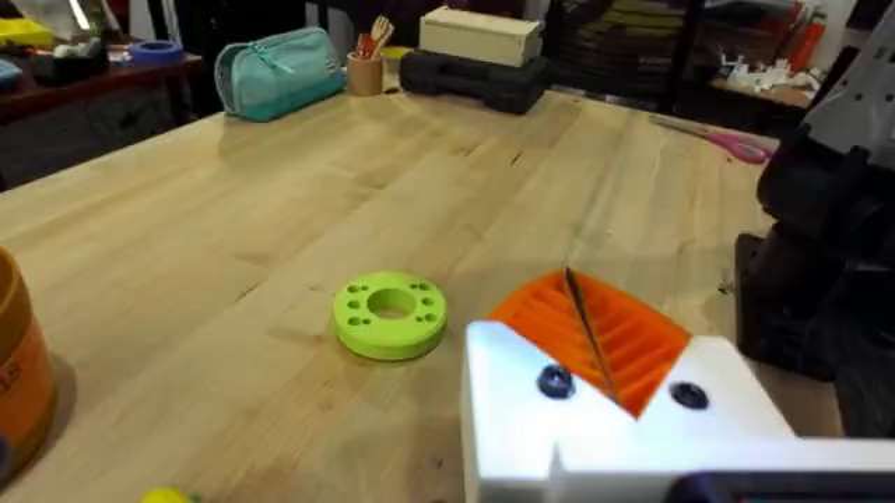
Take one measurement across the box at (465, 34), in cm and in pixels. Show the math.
Actual size ≈ 22.1 cm
Edge pixels: (420, 28), (542, 46)
Apparent size = √((542 − 420)² + (46 − 28)²) = 123 px
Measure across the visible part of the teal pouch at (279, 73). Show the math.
Actual size ≈ 12.3 cm
Edge pixels: (268, 36), (291, 111)
Apparent size = √((291 − 268)² + (111 − 36)²) = 78 px
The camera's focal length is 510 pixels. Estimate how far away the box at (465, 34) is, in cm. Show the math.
Depth = focal length × actual size ÷ apparent size = 510 × 22.1 ÷ 123 = 91.6 cm
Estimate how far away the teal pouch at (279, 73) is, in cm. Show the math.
Depth = focal length × actual size ÷ apparent size = 510 × 12.3 ÷ 78 = 80.4 cm
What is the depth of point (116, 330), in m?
0.381
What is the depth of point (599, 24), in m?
1.710
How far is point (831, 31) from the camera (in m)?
1.741
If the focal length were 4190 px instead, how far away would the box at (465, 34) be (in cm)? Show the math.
Depth = focal length × actual size ÷ apparent size = 4190 × 22.1 ÷ 123 = 752.8 cm
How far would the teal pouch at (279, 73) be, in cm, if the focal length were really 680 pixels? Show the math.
Depth = focal length × actual size ÷ apparent size = 680 × 12.3 ÷ 78 = 107.2 cm
